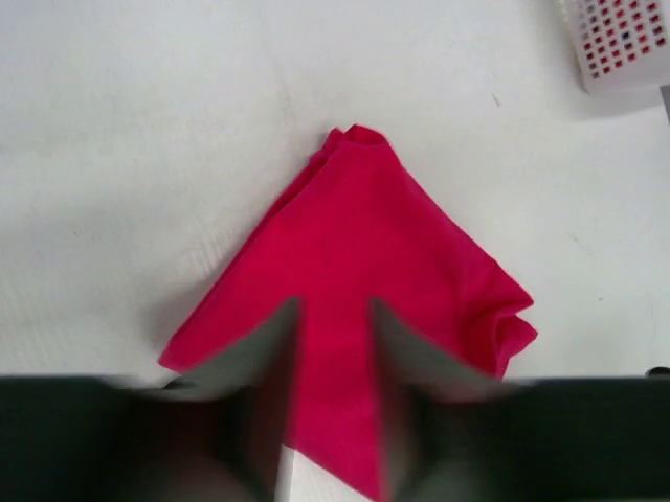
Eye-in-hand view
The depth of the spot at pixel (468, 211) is 0.37 m.
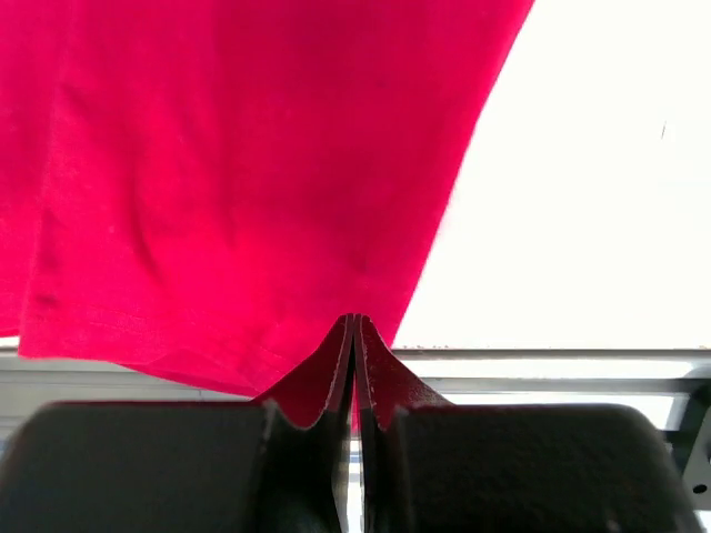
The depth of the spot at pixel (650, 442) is 0.03 m.
